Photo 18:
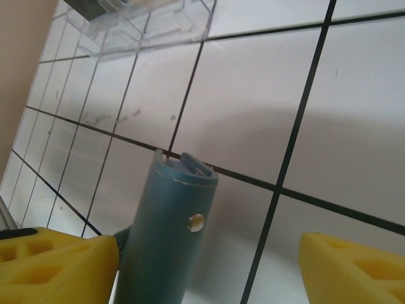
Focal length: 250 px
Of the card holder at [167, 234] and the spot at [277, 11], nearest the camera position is the card holder at [167, 234].
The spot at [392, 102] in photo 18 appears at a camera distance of 4.5 in.
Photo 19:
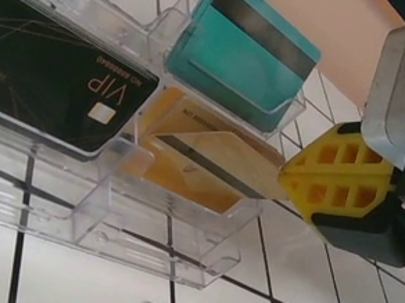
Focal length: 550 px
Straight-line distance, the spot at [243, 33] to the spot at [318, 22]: 18.3 in.
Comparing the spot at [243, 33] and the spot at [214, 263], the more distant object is the spot at [214, 263].
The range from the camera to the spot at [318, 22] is 28.9 in.
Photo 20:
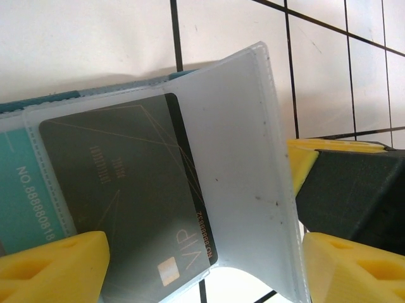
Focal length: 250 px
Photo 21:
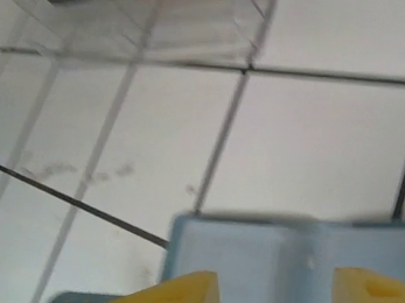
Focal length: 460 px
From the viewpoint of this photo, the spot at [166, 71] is 11.4 in away.
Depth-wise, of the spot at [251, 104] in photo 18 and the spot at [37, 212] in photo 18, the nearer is the spot at [251, 104] in photo 18.
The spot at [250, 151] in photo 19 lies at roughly 11.6 in from the camera.
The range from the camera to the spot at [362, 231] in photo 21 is 6.3 in.
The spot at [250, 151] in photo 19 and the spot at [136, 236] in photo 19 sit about 3.1 in from each other.
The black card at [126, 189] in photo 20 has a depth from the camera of 4.1 in.
